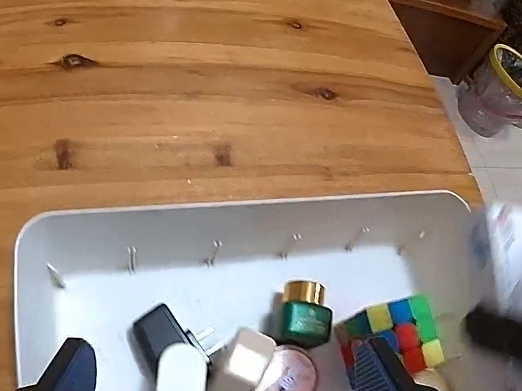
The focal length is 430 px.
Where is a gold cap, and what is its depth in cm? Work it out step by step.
Position in the image: (312, 293)
Edges: (283, 290), (325, 293)
Apparent size = sqrt((325 - 283)**2 + (293 - 290)**2) = 42 px
True size ~ 3.0 cm
Depth = focal length * true size / apparent size = 430 * 3.0 / 42 = 30.7 cm
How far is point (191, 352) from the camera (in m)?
0.250
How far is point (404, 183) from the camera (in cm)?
38.6
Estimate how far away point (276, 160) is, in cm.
36.8
